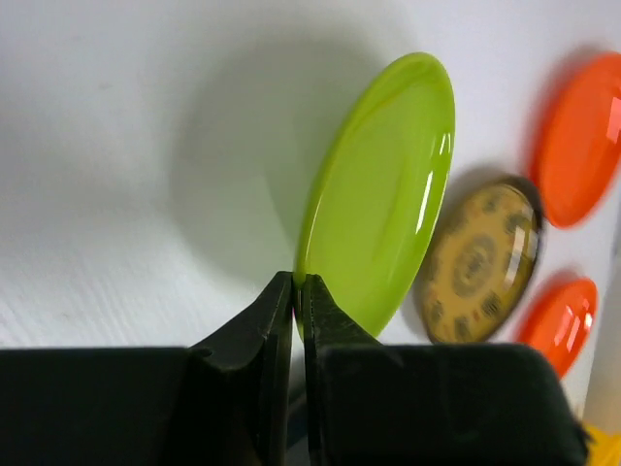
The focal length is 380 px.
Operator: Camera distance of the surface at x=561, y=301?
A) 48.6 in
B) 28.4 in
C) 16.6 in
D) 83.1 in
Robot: C
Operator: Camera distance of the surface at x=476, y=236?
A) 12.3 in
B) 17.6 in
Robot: A
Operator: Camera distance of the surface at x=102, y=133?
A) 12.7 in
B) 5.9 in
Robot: B
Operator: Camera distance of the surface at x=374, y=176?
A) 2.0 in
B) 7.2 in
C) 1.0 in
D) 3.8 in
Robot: B
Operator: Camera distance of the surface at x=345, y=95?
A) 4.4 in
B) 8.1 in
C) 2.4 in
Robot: B
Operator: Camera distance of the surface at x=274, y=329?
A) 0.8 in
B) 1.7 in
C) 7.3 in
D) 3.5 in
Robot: D
